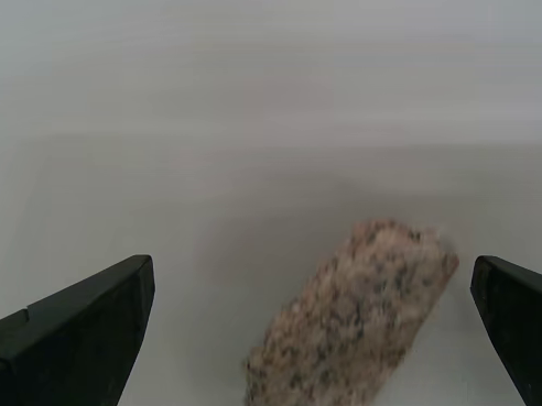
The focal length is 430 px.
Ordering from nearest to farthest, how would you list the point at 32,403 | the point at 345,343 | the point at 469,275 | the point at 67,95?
the point at 32,403 < the point at 345,343 < the point at 469,275 < the point at 67,95

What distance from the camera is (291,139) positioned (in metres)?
0.129

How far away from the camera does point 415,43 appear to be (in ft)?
0.433

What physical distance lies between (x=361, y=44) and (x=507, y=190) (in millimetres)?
61

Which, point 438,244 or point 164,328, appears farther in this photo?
point 164,328

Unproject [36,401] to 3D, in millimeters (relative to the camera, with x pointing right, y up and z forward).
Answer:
(-34, -29, 63)

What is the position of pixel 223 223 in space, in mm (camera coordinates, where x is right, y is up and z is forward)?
(-14, -6, 126)

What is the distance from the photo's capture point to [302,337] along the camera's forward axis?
0.269 ft

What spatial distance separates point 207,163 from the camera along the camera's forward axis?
0.427ft

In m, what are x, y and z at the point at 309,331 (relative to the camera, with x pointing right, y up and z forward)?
(0.007, -0.024, 0.082)

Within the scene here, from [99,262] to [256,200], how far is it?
0.049 m

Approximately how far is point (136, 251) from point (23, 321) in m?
0.057

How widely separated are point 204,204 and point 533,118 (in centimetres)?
9.8

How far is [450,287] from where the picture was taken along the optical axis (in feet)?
0.381

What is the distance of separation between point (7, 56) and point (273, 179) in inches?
3.97

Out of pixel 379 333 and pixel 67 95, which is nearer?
pixel 379 333

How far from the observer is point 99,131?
0.136 metres

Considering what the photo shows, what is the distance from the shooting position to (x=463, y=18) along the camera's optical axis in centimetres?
13.2

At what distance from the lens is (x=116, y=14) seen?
0.145 m

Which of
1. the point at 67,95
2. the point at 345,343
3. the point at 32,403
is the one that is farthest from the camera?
the point at 67,95

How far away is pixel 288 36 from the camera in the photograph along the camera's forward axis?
0.137 metres

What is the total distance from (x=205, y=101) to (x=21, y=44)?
6.9 centimetres
